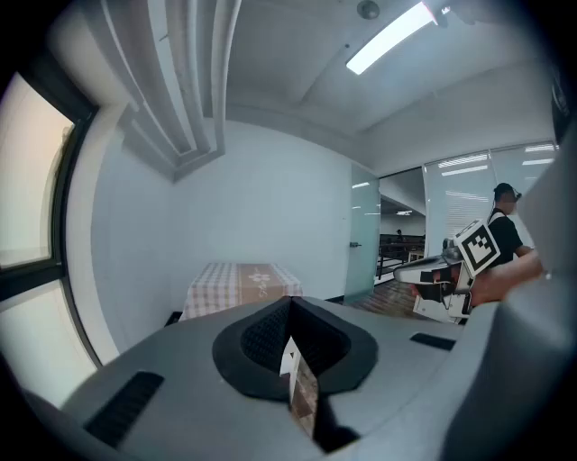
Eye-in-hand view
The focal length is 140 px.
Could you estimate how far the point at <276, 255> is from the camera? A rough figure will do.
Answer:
1.6 m
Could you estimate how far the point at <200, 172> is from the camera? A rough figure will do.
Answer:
1.3 m
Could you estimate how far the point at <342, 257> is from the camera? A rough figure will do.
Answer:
2.1 m
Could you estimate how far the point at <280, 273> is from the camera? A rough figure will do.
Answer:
1.2 m
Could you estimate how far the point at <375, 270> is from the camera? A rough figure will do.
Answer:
2.3 m
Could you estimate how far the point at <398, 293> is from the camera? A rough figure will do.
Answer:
2.2 m
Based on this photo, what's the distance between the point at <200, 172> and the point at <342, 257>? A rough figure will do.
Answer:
2.3 m
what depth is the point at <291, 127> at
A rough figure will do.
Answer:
1.7 m
